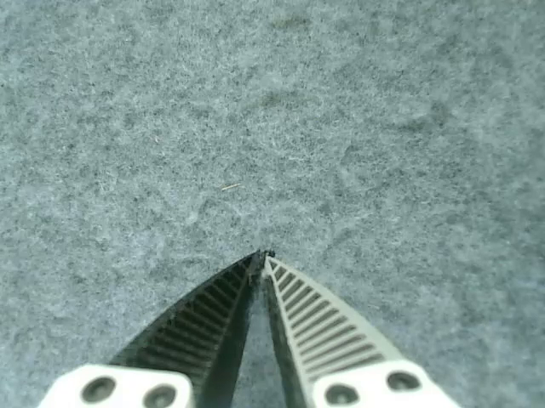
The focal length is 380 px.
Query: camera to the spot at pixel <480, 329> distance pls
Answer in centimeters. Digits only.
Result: 12.4
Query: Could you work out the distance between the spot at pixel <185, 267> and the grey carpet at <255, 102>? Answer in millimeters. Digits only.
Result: 67
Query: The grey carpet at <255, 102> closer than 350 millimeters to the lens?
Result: Yes.
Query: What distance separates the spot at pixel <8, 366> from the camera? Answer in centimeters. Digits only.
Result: 15.1
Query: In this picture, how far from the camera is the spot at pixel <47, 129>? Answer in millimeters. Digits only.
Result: 160
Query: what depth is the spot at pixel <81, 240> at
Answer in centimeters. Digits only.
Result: 15.1
